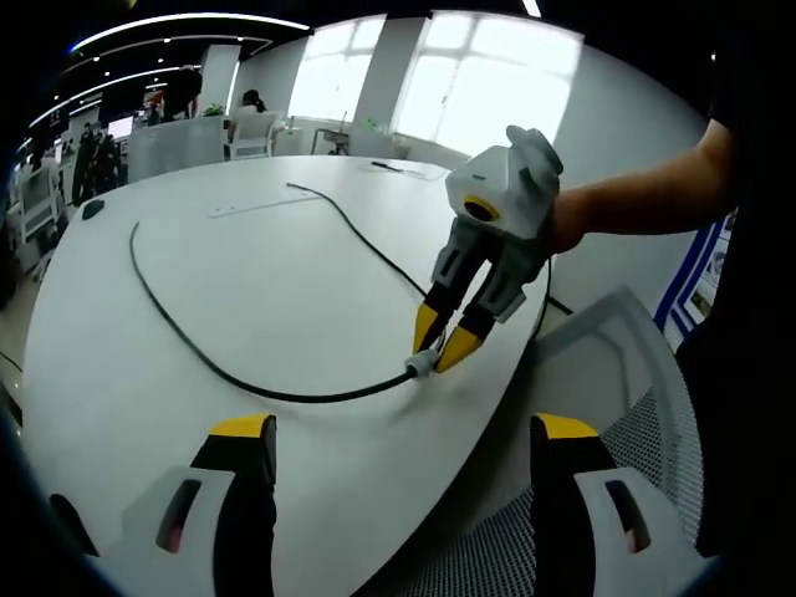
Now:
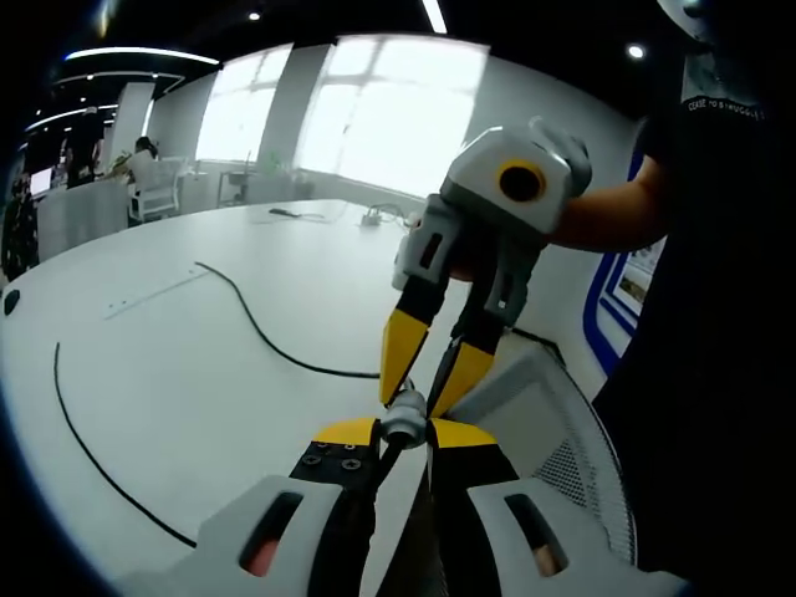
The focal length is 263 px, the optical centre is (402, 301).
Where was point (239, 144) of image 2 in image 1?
[335, 105]
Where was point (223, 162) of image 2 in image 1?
[317, 120]
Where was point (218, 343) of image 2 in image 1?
[326, 246]
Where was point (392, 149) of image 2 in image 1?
[490, 124]
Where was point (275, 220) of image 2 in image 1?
[376, 170]
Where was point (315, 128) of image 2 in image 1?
[413, 96]
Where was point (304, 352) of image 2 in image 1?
[407, 266]
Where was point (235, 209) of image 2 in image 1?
[336, 157]
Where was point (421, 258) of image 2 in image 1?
moved
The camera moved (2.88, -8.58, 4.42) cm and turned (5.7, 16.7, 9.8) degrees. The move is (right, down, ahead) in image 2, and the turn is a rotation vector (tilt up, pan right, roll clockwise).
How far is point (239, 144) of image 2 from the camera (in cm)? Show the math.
Same point in image 1: (335, 105)
Lens distortion: too large to triangulate
Estimated depth: about 288.0 cm
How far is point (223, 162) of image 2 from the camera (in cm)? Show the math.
Same point in image 1: (317, 120)
Lens distortion: too large to triangulate
Estimated depth: about 300.9 cm
